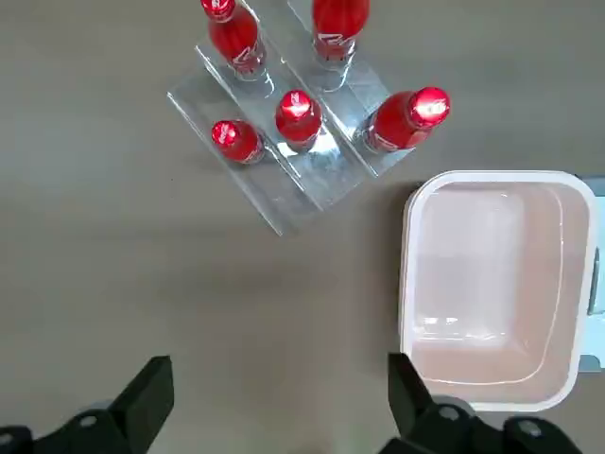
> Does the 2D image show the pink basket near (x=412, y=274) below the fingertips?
no
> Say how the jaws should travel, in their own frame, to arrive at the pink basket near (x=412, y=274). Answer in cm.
right 15.1 centimeters, down 4.4 centimeters, forward 32.4 centimeters
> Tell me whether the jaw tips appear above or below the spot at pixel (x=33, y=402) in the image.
above
